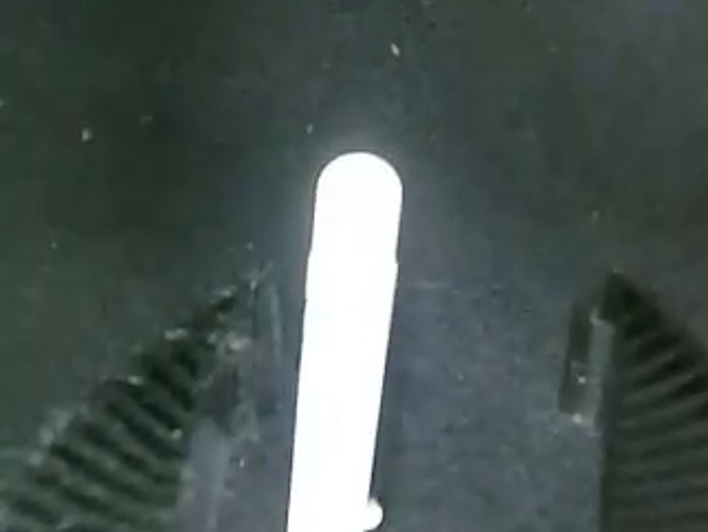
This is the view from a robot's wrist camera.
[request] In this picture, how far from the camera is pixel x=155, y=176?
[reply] 141 mm
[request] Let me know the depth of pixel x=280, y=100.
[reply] 134 mm
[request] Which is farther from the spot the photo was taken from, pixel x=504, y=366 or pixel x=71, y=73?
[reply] pixel x=504, y=366
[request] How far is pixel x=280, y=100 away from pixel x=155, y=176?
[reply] 22 mm
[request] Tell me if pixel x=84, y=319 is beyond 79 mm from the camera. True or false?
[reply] true
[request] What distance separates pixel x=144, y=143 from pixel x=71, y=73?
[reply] 14 mm
